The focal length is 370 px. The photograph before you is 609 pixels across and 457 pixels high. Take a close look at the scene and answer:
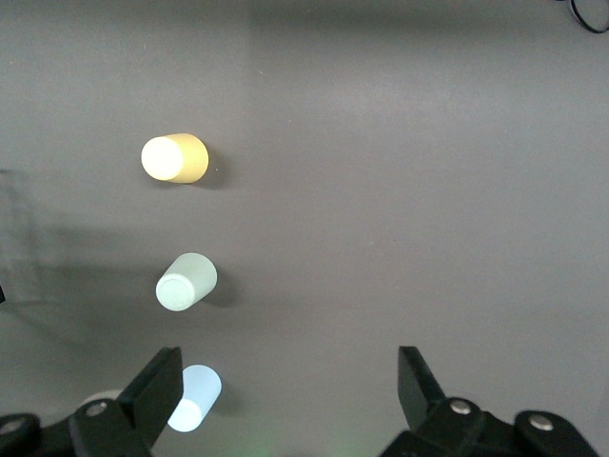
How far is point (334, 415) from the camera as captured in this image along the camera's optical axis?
652mm

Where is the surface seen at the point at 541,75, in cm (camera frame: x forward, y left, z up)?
(53.5, -34.5, 22.6)

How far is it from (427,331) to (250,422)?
0.35 metres

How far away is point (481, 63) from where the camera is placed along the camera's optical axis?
1.750 feet

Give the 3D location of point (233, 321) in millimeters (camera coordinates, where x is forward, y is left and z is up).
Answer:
(621, 124, -154)

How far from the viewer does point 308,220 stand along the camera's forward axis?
584 millimetres

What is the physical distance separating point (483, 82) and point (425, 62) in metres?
0.09

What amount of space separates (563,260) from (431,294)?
218 mm

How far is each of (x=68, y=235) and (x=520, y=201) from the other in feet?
2.38

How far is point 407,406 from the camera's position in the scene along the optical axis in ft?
0.44

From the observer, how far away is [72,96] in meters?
0.55

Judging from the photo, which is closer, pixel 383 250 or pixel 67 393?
pixel 383 250

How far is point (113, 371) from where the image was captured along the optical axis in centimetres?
64.4

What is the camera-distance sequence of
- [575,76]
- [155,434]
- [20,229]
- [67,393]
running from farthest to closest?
[67,393] > [20,229] > [575,76] > [155,434]

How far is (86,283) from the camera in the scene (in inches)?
24.12

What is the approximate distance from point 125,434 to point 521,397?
2.400ft

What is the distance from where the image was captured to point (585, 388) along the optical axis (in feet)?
2.08

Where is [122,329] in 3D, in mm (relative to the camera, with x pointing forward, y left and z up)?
(628, 317, -172)

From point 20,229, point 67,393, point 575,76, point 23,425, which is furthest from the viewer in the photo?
point 67,393

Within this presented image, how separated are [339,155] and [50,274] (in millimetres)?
516

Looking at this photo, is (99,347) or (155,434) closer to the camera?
(155,434)

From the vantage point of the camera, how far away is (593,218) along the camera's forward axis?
0.57m

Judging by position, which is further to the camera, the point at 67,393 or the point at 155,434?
the point at 67,393
